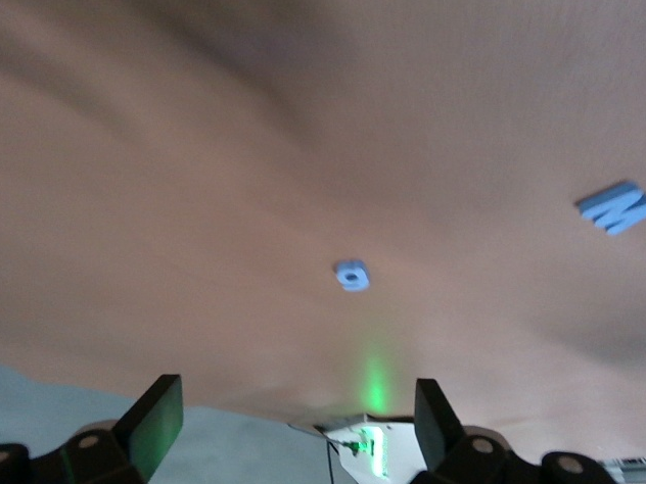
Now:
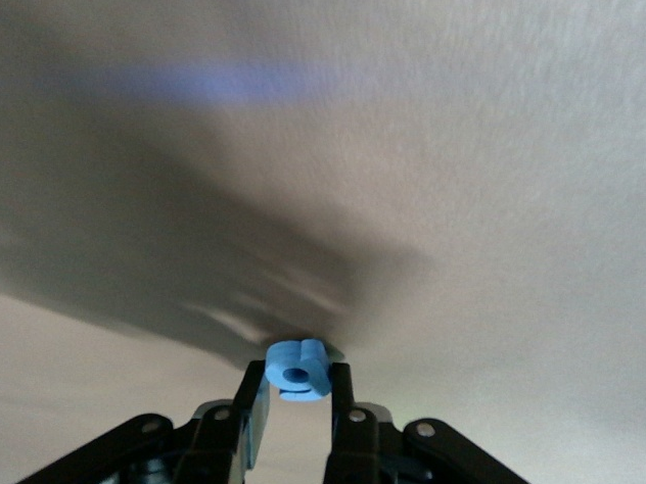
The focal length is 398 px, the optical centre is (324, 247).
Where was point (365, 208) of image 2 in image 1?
[401, 188]
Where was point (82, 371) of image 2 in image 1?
[230, 258]
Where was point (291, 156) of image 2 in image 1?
[376, 168]
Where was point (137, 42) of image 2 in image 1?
[331, 129]
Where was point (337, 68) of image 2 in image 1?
[402, 142]
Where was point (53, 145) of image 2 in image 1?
[279, 157]
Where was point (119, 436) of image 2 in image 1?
on the gripper
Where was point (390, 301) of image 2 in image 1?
[404, 228]
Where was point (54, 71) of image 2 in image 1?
[295, 134]
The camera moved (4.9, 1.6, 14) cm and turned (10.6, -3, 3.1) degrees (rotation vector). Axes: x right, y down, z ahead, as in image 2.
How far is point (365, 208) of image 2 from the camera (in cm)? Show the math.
In image 1: (401, 188)
Lens distortion: small
With the camera's turn undone = (401, 188) rotated by (-10.6, 3, -3.1) degrees = (421, 257)
Parallax in x = 421 - 365 = 56 px
Pixels from centre = 421 - 324 = 97 px
Depth = (focal length * move right - pixels from centre * move ahead) / parallax = (398 * 4.9 - 97 * 14) / 56 = (1950.2 - 1358) / 56 = 592.2 / 56 = 10.6 cm
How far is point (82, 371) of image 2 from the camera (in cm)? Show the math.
In image 1: (230, 258)
Lens distortion: small
With the camera's turn undone = (230, 258) rotated by (-10.6, 3, -3.1) degrees = (253, 337)
Parallax in x = 253 - 82 = 171 px
Pixels from centre = 253 - 324 = -71 px
Depth = (focal length * move right - pixels from centre * move ahead) / parallax = (398 * 4.9 - (-71) * 14) / 171 = (1950.2 - (-994)) / 171 = 2944.2 / 171 = 17.2 cm
